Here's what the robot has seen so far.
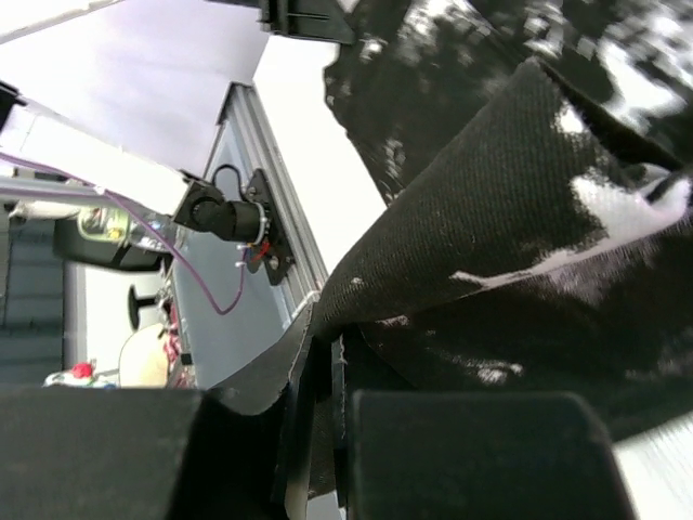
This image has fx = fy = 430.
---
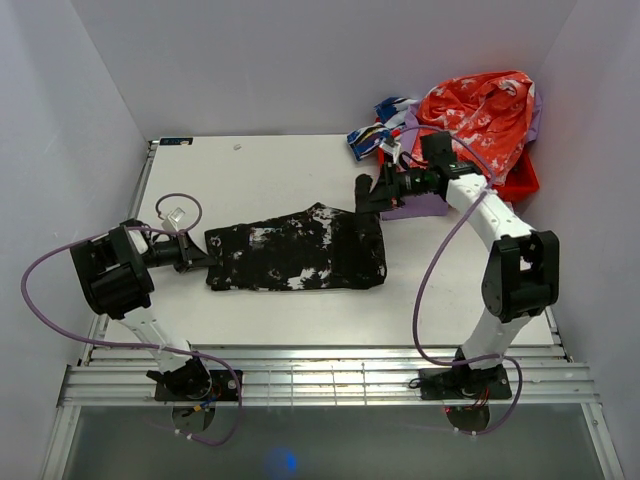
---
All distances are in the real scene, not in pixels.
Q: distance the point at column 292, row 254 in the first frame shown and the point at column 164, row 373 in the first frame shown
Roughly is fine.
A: Around 94 centimeters.
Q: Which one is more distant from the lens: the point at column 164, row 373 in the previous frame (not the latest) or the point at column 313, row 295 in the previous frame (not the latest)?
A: That's the point at column 164, row 373 in the previous frame (not the latest).
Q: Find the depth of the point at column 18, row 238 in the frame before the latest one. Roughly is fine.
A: About 254 centimeters from the camera.
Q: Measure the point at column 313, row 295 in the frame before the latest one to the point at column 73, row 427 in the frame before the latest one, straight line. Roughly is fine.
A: Around 52 centimeters, point to point.
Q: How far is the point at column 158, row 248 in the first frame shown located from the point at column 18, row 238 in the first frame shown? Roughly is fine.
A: Estimated: 214 centimeters.
